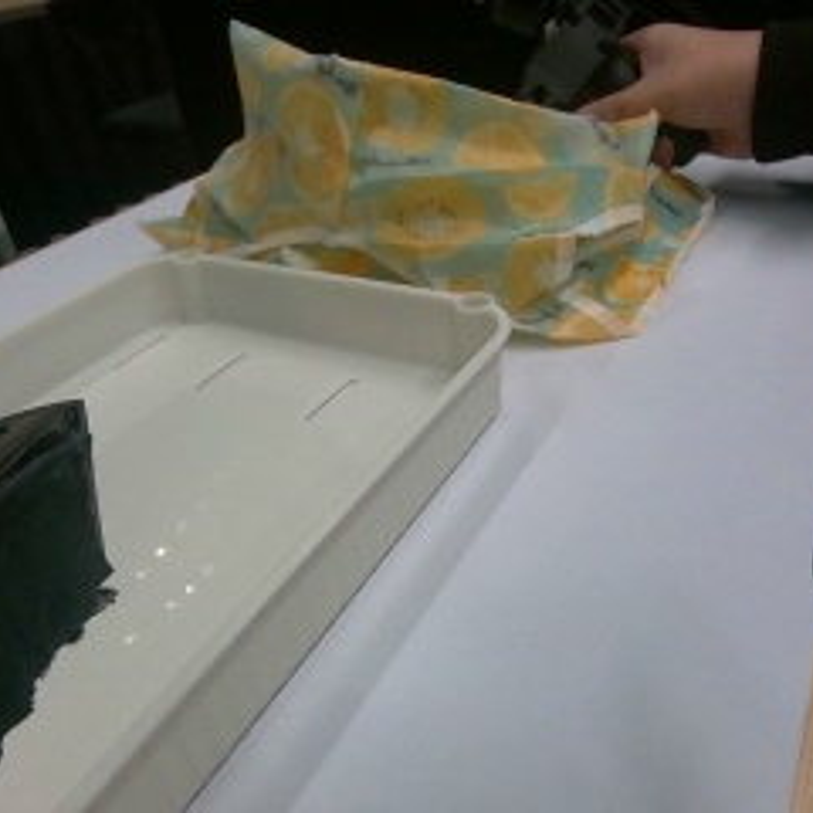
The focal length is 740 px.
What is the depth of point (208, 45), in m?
1.260
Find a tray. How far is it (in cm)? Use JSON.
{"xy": [286, 387], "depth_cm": 33.1}
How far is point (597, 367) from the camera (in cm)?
32.2
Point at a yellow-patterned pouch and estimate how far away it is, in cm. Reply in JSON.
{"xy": [408, 177], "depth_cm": 32.4}
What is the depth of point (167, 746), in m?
0.163
